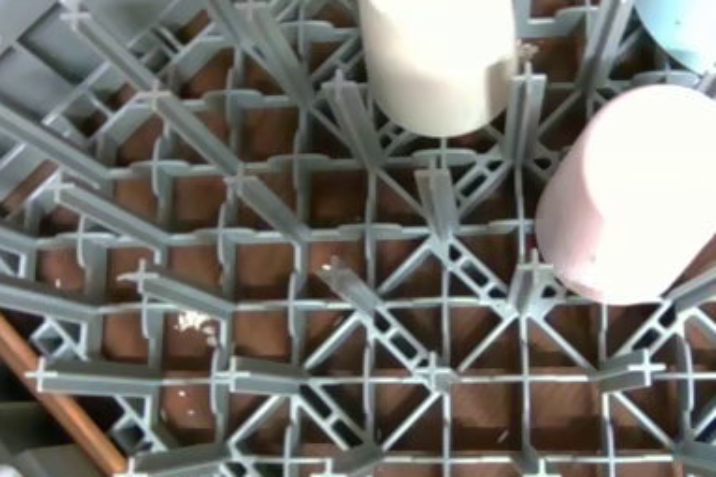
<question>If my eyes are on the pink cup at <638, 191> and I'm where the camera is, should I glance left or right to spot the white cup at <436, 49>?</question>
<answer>left</answer>
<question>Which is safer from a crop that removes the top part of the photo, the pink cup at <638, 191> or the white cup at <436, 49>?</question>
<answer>the pink cup</answer>
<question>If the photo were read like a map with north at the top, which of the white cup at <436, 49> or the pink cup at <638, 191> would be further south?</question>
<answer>the pink cup</answer>
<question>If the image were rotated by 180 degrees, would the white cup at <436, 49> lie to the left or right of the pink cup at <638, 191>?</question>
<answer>right</answer>
